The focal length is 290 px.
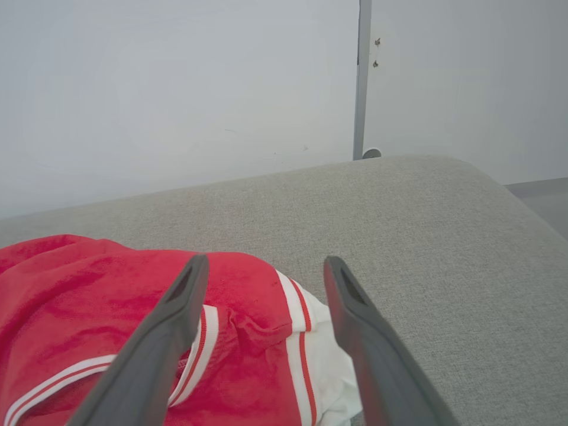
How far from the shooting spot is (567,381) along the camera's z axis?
0.208m

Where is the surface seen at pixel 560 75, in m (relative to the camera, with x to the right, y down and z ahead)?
(0.579, -0.288, 0.630)

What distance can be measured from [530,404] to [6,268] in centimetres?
41.2

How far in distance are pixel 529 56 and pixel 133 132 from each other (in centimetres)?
79.8

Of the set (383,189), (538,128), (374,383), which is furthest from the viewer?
(538,128)

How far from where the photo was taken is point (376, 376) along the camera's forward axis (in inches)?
2.85

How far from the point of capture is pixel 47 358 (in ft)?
0.591

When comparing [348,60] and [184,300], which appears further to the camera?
[348,60]

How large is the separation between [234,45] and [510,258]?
19.11 inches

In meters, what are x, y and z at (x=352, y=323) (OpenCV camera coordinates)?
(0.020, 0.032, 0.087)

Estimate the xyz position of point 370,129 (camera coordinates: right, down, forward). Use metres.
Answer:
(0.190, -0.185, 0.666)

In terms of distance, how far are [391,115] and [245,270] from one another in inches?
22.17

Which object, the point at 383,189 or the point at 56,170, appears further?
the point at 56,170

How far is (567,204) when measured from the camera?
778 mm

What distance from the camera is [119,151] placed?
1.872ft

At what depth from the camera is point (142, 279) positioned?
0.722 ft

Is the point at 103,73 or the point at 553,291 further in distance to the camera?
the point at 103,73

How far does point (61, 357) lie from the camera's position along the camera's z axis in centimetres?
18.2

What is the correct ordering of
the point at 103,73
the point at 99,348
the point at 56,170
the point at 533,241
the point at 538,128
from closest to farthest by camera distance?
1. the point at 99,348
2. the point at 533,241
3. the point at 103,73
4. the point at 56,170
5. the point at 538,128

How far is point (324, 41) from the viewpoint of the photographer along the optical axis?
50.8 cm

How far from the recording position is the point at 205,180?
0.640m

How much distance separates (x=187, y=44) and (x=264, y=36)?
0.424ft

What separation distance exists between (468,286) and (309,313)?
16.1 cm
